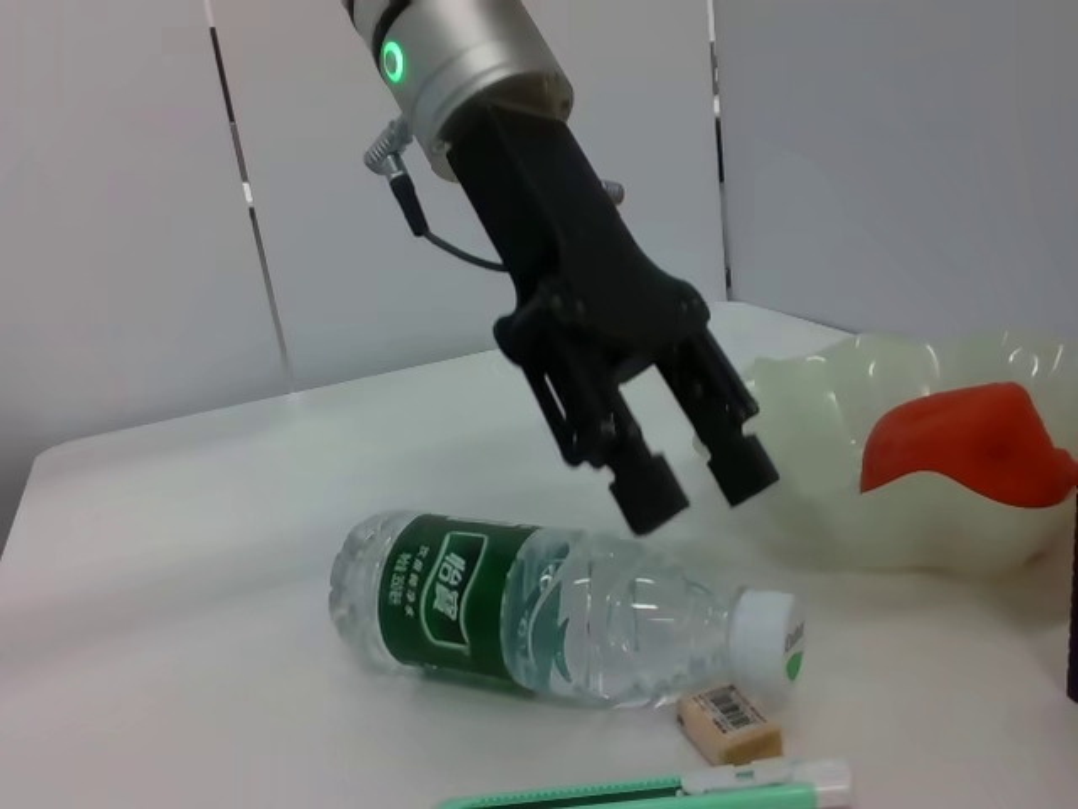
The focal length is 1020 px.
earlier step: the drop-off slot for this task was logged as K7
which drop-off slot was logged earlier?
slot K7
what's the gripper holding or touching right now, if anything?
nothing, it's empty
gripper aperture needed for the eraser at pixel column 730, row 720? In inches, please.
1.1
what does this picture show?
a robot arm with a black gripper above a white table that has a bottle lying on its side, a few small items and a pale bowl with something red in it.
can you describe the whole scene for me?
a black two-finger gripper on a silvery robot arm hangs over a white table with pale panels behind it. a clear plastic bottle with a green label lies on its side, with a small tan block with a barcode and a green and white cutter-like tool in front of it. on the right there's a pale, wavy-edged bowl with something red in it.
